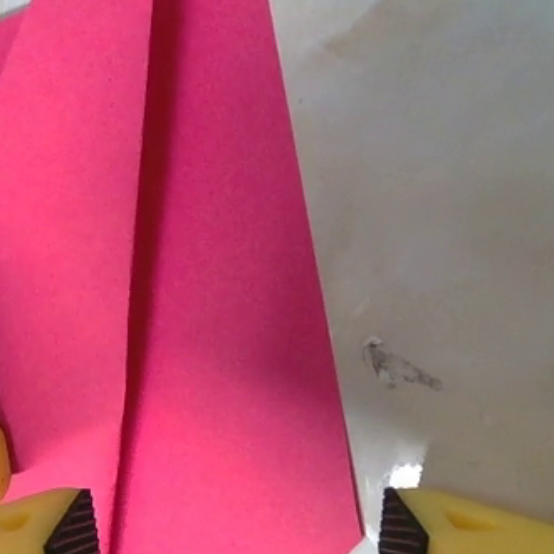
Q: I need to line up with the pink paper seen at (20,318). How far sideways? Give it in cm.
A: left by 4.2
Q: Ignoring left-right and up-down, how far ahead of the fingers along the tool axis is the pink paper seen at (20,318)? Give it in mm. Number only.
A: 44
